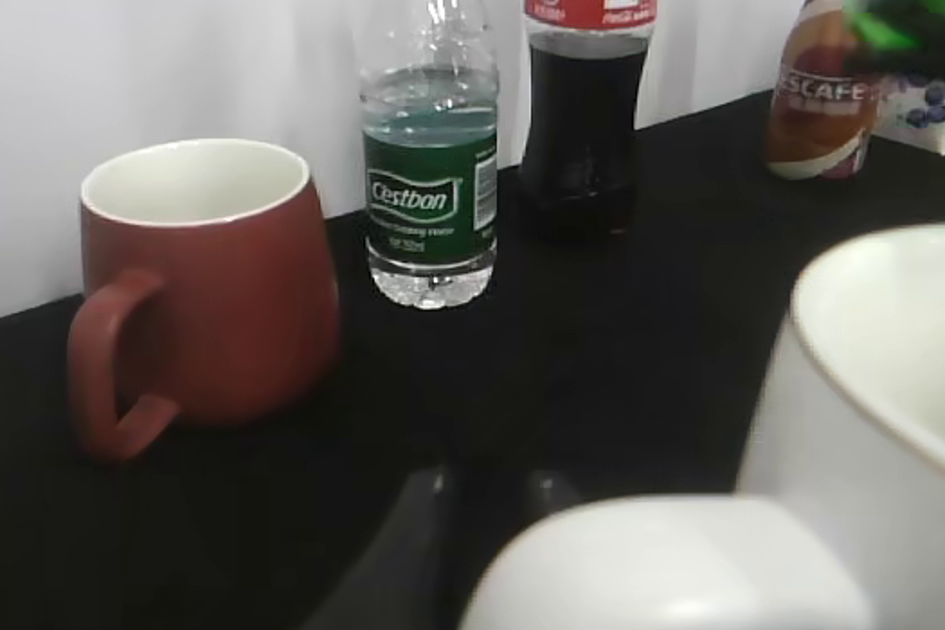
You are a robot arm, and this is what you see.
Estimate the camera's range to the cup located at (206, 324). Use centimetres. 28.0
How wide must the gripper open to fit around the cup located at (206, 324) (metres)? 0.088
